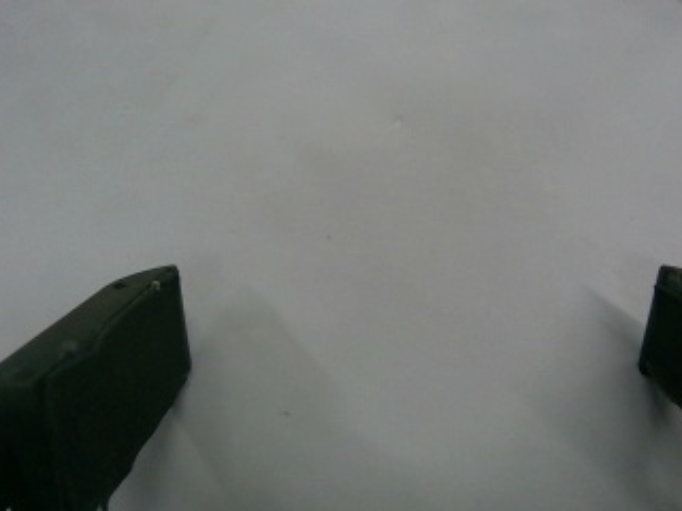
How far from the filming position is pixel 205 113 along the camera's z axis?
0.423ft

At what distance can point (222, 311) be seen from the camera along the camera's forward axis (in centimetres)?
10.3

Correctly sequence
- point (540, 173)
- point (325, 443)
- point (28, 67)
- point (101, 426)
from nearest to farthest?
1. point (101, 426)
2. point (325, 443)
3. point (540, 173)
4. point (28, 67)

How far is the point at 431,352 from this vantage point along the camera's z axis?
95mm

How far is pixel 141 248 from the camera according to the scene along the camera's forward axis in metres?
0.111

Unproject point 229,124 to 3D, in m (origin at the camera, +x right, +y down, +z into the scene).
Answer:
(-0.030, -0.035, 0.126)

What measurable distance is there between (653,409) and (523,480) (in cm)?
3.0

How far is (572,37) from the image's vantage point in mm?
134

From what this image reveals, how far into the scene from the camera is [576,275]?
101 mm

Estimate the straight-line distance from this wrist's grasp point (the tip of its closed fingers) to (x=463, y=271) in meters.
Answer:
0.014

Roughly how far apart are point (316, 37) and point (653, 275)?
0.368 feet

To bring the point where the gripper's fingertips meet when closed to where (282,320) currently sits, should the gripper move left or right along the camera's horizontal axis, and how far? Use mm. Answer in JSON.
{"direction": "left", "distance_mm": 29}

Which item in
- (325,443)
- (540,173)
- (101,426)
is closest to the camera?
(101,426)

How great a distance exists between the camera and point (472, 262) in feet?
0.340

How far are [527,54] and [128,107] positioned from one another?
4.51 inches

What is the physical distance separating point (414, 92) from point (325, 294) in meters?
0.064

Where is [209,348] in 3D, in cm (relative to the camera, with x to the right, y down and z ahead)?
(-2.7, 1.9, 9.9)

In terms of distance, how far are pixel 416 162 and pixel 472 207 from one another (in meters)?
0.019

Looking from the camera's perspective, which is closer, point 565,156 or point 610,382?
point 610,382

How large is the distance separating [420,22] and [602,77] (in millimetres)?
56

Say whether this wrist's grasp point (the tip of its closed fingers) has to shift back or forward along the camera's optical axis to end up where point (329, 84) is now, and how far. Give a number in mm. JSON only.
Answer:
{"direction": "forward", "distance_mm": 19}

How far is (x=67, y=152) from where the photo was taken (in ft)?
0.412

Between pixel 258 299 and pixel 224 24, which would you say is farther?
pixel 224 24

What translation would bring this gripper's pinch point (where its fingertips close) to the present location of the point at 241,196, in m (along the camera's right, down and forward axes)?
(-0.041, -0.021, 0.004)

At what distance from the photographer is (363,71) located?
0.435ft

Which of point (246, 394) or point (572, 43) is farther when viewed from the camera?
point (572, 43)

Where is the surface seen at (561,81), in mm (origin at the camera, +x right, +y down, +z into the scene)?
(62, -49, 126)
